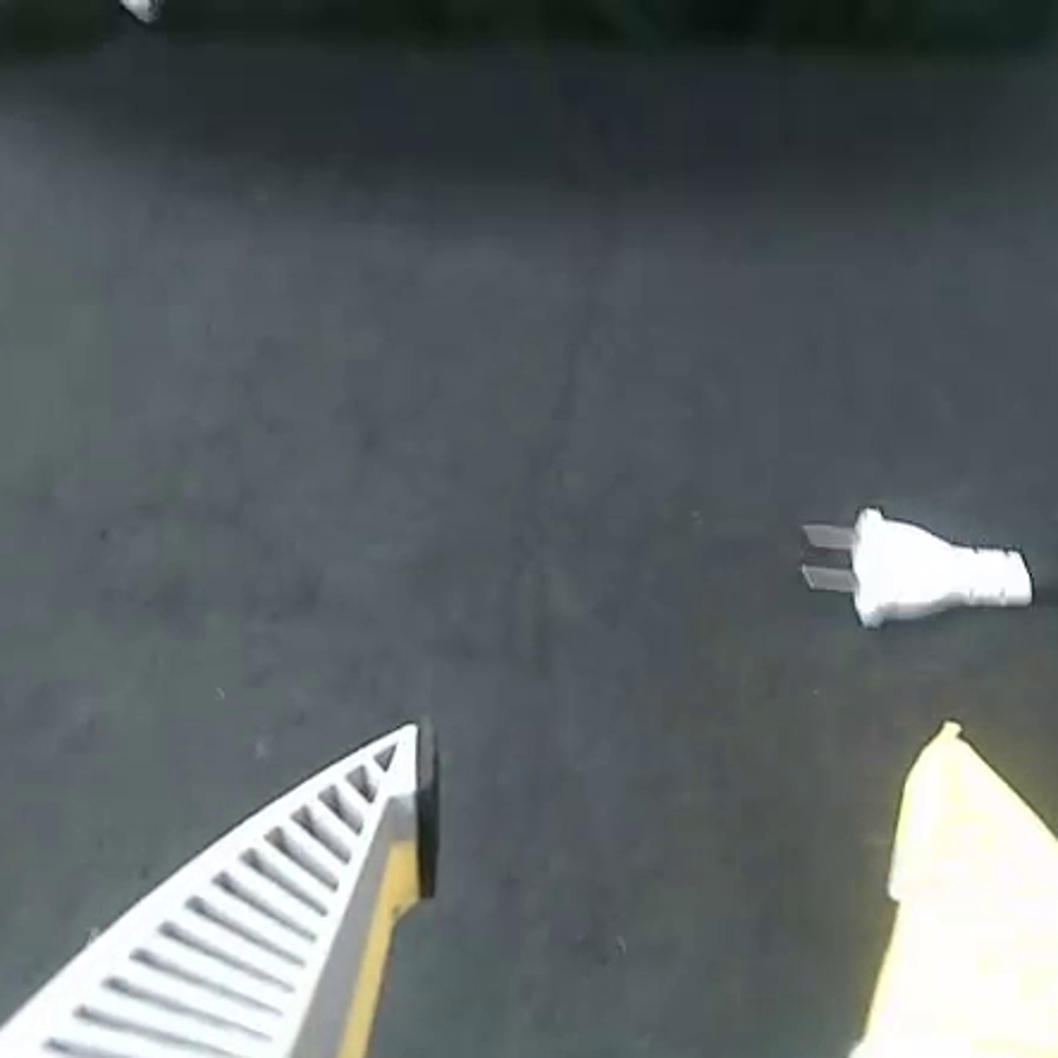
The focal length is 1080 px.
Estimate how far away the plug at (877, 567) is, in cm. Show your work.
Real span ≈ 4.4 cm
Opposite edges: (806, 578), (1002, 549)
Apparent span = √((1002 - 806)² + (578 - 549)²) = 198 px
Distance = focal length × real span / apparent span = 1080 × 4.4 / 198 = 24.0 cm
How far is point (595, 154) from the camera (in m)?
0.330
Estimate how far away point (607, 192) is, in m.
0.322
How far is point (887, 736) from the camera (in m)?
0.233
